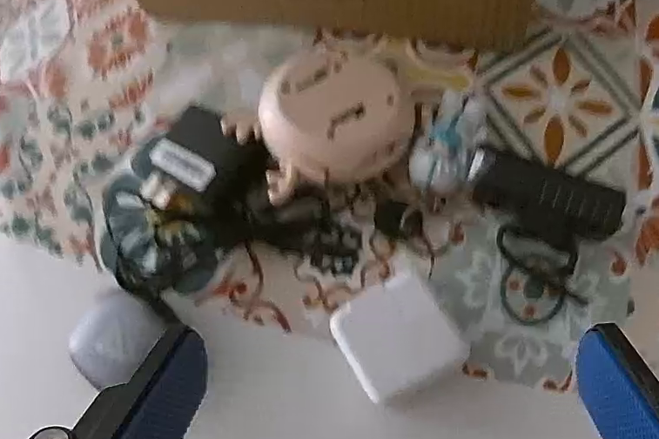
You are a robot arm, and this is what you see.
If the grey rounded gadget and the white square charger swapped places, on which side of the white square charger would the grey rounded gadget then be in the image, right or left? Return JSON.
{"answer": "right"}
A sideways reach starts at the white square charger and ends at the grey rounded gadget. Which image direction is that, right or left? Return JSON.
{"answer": "left"}
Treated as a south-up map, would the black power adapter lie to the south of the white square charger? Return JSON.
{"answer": "yes"}
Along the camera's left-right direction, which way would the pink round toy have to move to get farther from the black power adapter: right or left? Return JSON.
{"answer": "right"}
